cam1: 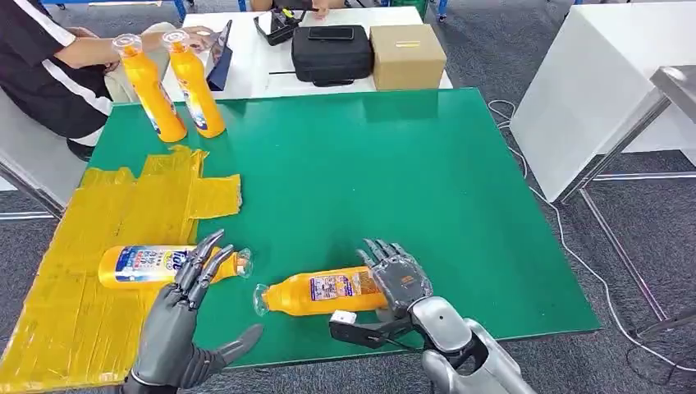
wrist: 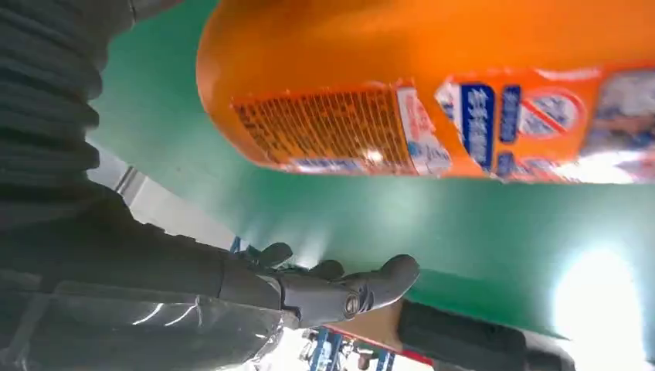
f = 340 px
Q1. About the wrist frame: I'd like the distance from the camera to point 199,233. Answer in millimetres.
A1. 1428mm.

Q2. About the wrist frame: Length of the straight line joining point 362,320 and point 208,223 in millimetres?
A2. 954mm.

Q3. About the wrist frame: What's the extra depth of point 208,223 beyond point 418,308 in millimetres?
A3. 704mm.

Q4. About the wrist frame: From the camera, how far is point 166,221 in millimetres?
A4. 1273mm.

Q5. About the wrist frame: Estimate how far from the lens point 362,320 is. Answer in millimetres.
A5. 742mm.

